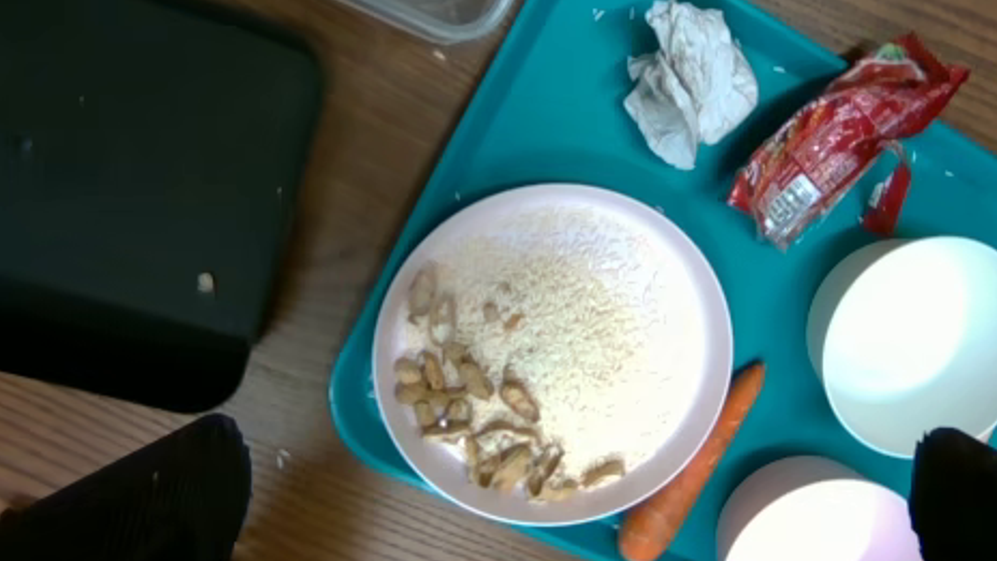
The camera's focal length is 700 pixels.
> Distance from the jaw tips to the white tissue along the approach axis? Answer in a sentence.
The along-axis distance from the fingertips to the white tissue works out to 0.247 m.
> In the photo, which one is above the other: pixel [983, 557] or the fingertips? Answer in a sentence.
In the photo, the fingertips are above pixel [983, 557].
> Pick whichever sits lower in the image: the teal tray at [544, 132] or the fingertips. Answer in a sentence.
In the image, the fingertips appear lower than the teal tray at [544, 132].
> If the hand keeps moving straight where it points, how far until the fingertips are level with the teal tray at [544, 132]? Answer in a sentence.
The forward offset of the teal tray from the gripper's fingertips along the gripper's pointing direction is 0.268 m.
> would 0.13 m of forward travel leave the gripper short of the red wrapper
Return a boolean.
true
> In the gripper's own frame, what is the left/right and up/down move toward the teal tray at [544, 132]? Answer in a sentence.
The alignment correction needed for the teal tray at [544, 132] in the gripper frame is 0.019 m to the left and 0.051 m down.
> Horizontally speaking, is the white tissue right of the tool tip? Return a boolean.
true
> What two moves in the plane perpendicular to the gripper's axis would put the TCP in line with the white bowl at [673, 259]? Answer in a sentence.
Aligning the claw with the white bowl at [673, 259] in the gripper's own frame takes 0.048 m to the right and 0.113 m down.
